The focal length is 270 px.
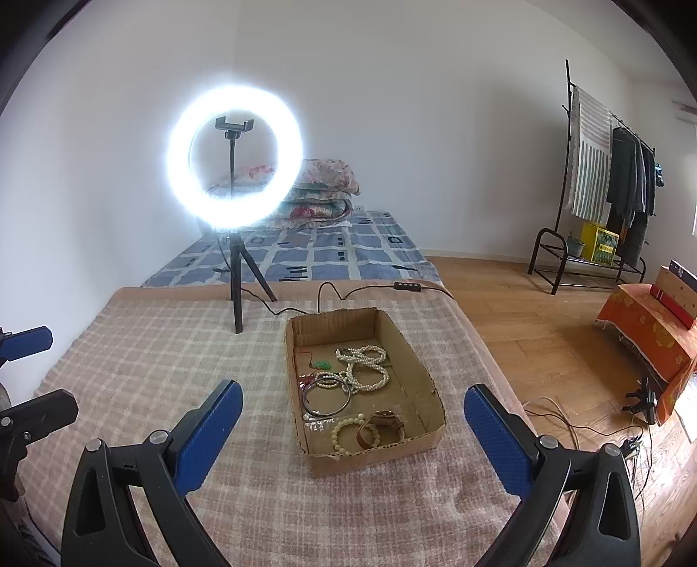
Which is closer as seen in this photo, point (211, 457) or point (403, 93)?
point (211, 457)

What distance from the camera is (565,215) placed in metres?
1.404

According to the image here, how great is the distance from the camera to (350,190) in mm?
1145

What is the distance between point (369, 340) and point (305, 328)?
0.117m

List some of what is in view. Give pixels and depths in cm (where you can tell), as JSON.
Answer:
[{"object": "green pendant", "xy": [323, 364], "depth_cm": 42.0}, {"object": "dark bangle", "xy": [327, 399]}, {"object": "black tripod", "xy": [236, 270], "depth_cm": 50.2}, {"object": "shallow cardboard box", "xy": [429, 384], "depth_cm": 32.5}, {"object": "brown watch", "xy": [384, 428], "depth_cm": 31.7}, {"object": "cream bead bracelet", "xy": [344, 432]}]

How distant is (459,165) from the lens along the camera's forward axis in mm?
1496

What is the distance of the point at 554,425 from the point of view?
616 millimetres

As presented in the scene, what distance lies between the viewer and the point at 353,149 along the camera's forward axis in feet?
4.764

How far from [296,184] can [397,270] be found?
0.633 metres

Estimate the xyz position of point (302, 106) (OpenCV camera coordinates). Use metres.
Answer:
(-0.292, -1.193, 1.285)

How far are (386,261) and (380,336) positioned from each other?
0.475 m

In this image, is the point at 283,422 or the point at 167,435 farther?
the point at 283,422

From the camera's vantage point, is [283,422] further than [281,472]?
Yes

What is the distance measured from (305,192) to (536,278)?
1.658 metres

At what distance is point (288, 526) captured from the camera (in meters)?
0.207

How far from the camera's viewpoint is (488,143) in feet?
4.582

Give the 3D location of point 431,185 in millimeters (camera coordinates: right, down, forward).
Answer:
(526, -768, 1577)

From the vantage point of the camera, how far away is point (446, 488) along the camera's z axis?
249mm
